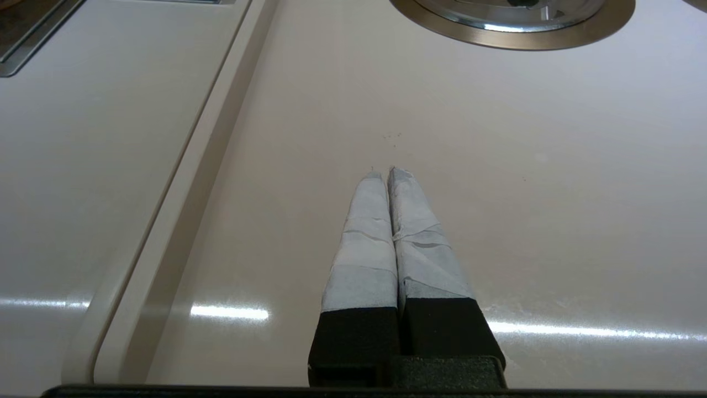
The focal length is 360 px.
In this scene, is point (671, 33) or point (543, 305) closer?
point (543, 305)

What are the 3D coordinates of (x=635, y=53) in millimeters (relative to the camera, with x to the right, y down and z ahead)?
(302, -161, 379)

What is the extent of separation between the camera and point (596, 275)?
236mm

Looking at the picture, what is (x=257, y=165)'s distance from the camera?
30.0 centimetres

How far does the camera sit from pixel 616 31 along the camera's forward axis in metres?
0.40

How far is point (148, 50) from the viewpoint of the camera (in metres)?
0.41

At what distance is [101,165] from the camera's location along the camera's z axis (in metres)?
0.30

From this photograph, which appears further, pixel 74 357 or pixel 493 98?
pixel 493 98

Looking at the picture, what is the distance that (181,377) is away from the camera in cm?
20.5

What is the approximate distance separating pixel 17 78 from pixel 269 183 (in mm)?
334

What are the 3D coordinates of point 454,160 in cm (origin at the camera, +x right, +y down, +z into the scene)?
(8.4, -3.6, 29.8)

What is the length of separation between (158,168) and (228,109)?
0.09 m

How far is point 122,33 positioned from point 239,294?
39.0 centimetres

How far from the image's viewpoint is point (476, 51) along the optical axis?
0.39 metres

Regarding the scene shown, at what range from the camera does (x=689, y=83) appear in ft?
1.14

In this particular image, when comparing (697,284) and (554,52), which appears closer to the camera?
(697,284)

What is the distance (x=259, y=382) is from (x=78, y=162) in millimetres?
253

